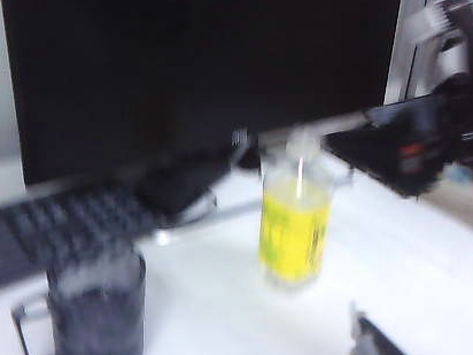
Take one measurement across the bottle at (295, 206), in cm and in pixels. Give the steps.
Real size: about 6.3 cm
Endpoints: (263, 204), (328, 208)
Size in pixels = sqrt((328 - 263)^2 + (208 - 204)^2) = 65 px
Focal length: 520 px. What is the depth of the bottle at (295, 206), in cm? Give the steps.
Depth = focal length * real size / size in pixels = 520 * 6.3 / 65 = 50.4 cm
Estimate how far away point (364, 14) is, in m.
0.704
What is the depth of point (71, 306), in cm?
38.1
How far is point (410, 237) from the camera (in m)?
0.641
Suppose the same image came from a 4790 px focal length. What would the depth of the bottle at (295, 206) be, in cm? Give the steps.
Depth = focal length * real size / size in pixels = 4790 * 6.3 / 65 = 464.3 cm
